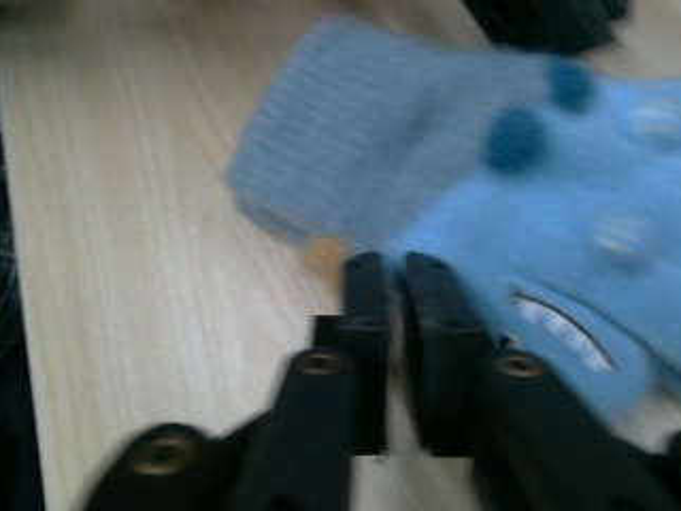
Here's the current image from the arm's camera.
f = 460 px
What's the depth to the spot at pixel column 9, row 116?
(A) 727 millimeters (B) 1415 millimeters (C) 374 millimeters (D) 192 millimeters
(D)
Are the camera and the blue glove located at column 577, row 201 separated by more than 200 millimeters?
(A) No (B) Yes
(A)
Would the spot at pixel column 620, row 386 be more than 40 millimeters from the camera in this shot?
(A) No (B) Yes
(B)
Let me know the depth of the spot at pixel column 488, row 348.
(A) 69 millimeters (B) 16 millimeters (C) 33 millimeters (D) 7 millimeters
(A)
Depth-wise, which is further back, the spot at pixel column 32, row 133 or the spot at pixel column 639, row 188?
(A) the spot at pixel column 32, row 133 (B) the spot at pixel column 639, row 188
(A)
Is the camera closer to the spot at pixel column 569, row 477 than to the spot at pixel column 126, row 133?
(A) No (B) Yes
(B)
